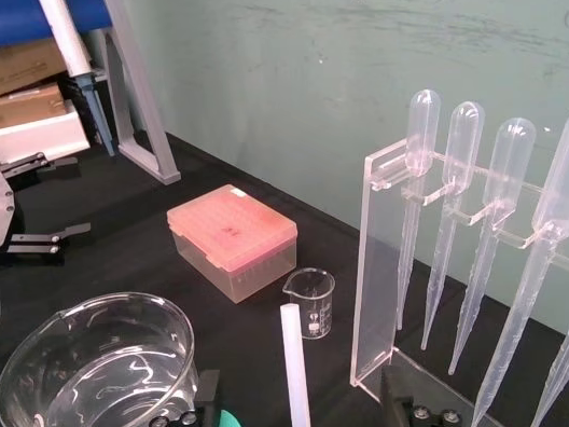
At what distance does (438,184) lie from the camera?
0.706ft

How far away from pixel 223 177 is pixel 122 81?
0.210 metres

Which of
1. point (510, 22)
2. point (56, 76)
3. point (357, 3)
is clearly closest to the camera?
point (510, 22)

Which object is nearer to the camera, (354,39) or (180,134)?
(354,39)

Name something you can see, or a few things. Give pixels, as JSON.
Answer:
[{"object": "rod", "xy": [295, 384]}]

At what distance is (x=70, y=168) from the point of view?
368 millimetres

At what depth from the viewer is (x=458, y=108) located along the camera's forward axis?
0.185 meters

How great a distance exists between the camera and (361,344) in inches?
11.63

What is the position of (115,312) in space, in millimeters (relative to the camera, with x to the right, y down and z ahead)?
(-101, 59, 248)

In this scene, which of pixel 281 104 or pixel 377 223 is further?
pixel 281 104

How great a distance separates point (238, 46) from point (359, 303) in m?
0.828

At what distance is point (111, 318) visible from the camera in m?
0.248

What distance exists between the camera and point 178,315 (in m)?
0.235

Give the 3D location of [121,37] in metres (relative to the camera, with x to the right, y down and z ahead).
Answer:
(-0.205, -0.221, 0.536)

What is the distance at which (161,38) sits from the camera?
1222 millimetres

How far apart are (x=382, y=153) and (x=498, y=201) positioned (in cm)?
6.4

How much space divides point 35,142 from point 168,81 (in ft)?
2.094

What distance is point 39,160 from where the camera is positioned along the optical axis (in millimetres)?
366
